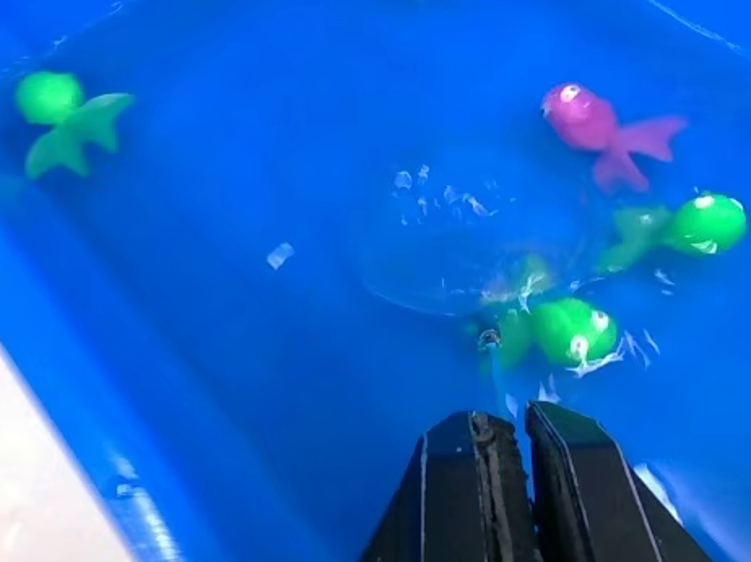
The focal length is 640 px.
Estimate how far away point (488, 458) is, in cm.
7.7
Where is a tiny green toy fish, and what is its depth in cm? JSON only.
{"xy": [49, 96], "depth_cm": 17.8}
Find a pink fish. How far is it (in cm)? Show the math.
Position in the image: (581, 116)
Edge pixels: (554, 126), (667, 161)
Size in the image = √((667 - 554)² + (161 - 126)²) = 118 px
Actual size ≈ 3.3 cm
Distance from the camera = focal length · actual size / size in the image = 640 · 3.3 / 118 = 17.9 cm
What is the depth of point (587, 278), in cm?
16.3
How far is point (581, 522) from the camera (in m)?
0.065
